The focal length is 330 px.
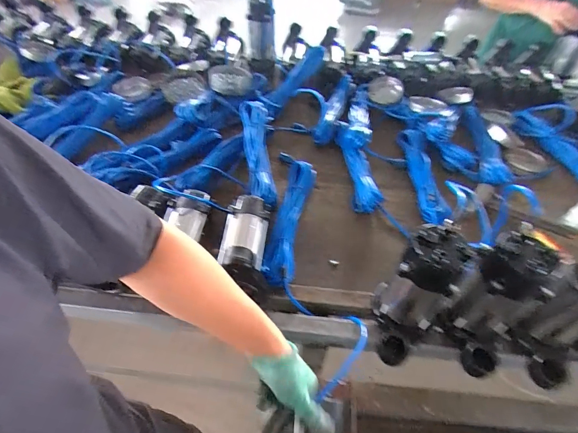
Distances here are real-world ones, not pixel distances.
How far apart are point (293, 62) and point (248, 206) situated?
0.784m

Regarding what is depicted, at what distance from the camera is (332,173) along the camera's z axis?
0.970 meters

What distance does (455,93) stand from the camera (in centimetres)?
117.6

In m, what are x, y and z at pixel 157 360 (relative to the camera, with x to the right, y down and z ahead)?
(-0.474, 0.521, 1.191)

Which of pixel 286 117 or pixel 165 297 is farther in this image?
pixel 286 117

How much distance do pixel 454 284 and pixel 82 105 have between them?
47.84 inches

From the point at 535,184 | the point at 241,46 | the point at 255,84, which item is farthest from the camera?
the point at 241,46

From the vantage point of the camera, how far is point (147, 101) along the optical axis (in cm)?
113.8

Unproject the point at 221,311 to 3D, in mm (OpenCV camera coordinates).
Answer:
(-92, 129, 448)

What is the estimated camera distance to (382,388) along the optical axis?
1.930 feet

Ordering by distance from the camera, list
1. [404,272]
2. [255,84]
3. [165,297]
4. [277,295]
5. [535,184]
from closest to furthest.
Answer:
[165,297] < [404,272] < [277,295] < [535,184] < [255,84]

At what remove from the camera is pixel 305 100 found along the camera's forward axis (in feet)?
3.719

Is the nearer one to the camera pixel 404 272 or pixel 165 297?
pixel 165 297

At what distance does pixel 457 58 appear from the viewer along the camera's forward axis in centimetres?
128.7

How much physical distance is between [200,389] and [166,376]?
13.3 centimetres

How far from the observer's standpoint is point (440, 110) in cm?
106.6

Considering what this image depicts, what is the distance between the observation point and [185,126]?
1011 mm

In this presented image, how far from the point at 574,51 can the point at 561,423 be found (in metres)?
1.357

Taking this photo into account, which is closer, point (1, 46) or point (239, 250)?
point (239, 250)

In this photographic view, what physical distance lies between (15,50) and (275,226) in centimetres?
126.8

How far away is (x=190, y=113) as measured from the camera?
0.974m

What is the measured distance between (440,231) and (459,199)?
0.067 meters

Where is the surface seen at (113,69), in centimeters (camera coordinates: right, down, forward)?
(-65.6, -55.1, 123.4)
